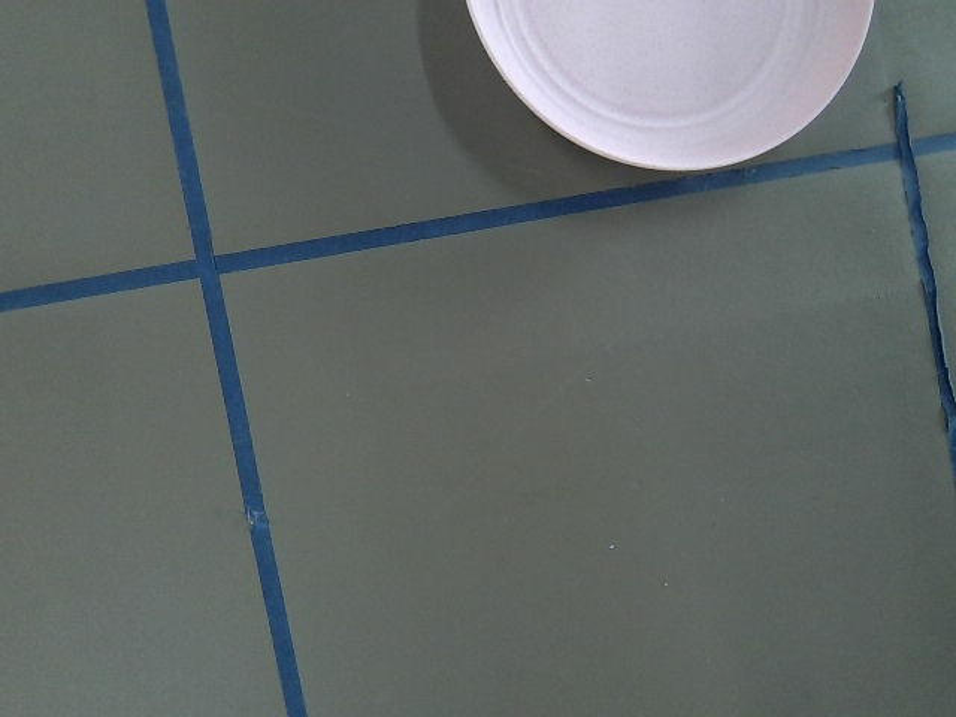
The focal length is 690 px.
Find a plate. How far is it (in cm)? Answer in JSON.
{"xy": [655, 82], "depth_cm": 38.4}
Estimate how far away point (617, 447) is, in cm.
39.5
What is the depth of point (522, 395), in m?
0.389
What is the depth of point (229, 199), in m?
0.370
